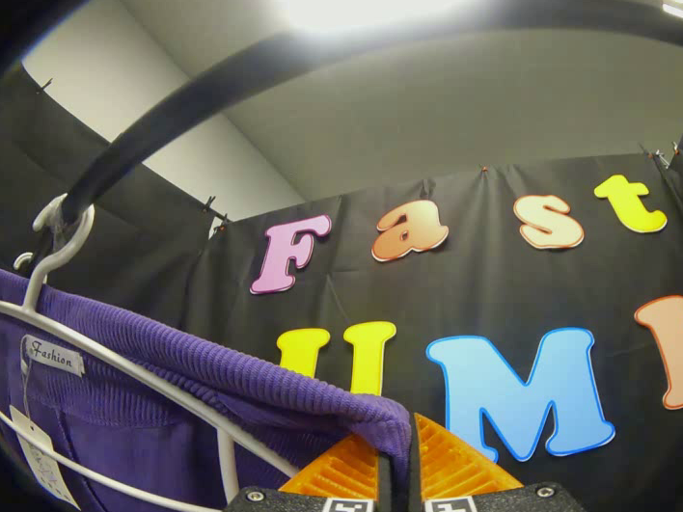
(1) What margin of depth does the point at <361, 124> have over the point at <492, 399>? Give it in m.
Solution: With the point at <492, 399> set to zero depth, the point at <361, 124> sits at 1.9 m.
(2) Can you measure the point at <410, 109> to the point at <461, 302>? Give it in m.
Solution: From the point at <410, 109> to the point at <461, 302> it is 2.1 m.
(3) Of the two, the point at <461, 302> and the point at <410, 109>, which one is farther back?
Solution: Of the point at <461, 302> and the point at <410, 109>, the more distant from the viewpoint is the point at <410, 109>.
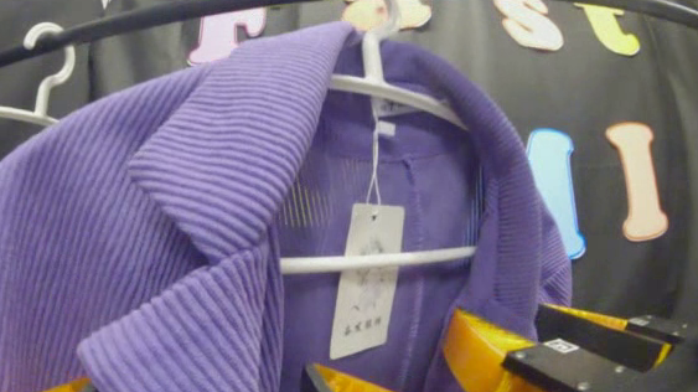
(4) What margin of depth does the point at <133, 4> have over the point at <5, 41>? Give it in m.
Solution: With the point at <5, 41> set to zero depth, the point at <133, 4> sits at 0.3 m.
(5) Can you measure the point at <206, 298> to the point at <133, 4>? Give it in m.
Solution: From the point at <206, 298> to the point at <133, 4> it is 1.4 m.
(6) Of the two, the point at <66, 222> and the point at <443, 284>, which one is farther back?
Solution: Of the point at <66, 222> and the point at <443, 284>, the more distant from the viewpoint is the point at <443, 284>.
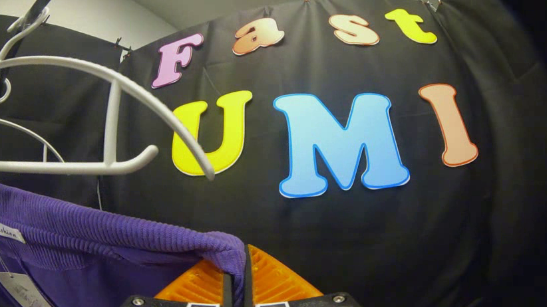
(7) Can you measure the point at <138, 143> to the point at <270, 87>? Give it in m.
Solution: From the point at <138, 143> to the point at <270, 87> it is 0.6 m.
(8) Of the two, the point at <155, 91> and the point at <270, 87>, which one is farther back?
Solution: Of the point at <155, 91> and the point at <270, 87>, the more distant from the viewpoint is the point at <155, 91>.
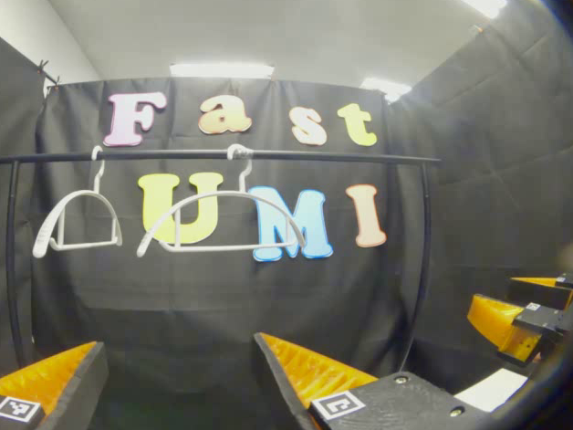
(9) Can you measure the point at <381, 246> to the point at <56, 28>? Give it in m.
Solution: From the point at <381, 246> to the point at <56, 28> it is 2.9 m.
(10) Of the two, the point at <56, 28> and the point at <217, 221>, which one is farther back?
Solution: Of the point at <56, 28> and the point at <217, 221>, the more distant from the viewpoint is the point at <56, 28>.
